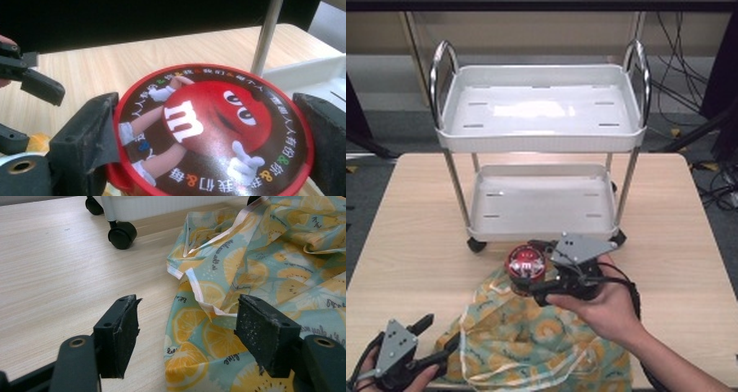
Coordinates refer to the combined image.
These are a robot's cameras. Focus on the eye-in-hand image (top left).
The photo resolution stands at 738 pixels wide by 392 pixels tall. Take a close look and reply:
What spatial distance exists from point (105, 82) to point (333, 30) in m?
1.948

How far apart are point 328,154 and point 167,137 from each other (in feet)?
0.157

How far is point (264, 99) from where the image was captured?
9.1 cm

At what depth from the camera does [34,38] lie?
0.689 metres

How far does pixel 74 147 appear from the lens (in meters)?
0.064

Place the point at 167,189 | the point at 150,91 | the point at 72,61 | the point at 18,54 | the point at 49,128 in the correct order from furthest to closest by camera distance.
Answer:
the point at 72,61
the point at 49,128
the point at 18,54
the point at 150,91
the point at 167,189

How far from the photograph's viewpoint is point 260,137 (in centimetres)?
8.0

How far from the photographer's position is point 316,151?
3.25 inches

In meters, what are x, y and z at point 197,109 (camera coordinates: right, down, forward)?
(0.008, 0.004, 0.086)

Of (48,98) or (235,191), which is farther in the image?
(48,98)

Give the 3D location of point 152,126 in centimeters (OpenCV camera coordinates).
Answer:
(-0.6, 0.9, 8.1)

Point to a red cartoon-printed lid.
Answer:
(208, 127)

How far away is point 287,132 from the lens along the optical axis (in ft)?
0.269

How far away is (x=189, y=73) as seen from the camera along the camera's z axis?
0.099 m

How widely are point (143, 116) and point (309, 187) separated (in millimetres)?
239

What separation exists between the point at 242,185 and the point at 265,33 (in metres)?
0.215

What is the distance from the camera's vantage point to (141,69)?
1.352ft

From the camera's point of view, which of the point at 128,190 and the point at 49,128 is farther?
the point at 49,128
